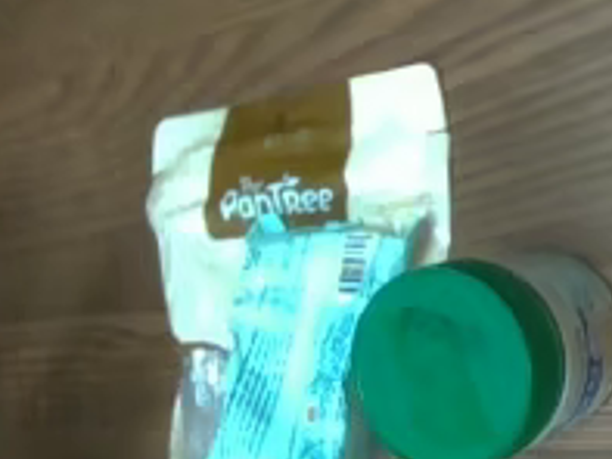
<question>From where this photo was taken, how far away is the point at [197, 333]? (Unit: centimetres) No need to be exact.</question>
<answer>45</answer>
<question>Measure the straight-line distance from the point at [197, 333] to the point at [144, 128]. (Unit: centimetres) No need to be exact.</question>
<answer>12</answer>
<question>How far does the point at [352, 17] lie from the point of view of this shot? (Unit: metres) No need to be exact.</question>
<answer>0.43</answer>
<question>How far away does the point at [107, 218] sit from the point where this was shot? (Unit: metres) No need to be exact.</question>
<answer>0.53</answer>
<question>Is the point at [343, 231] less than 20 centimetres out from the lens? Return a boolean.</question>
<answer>false</answer>
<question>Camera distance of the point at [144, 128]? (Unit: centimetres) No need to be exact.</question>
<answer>51</answer>
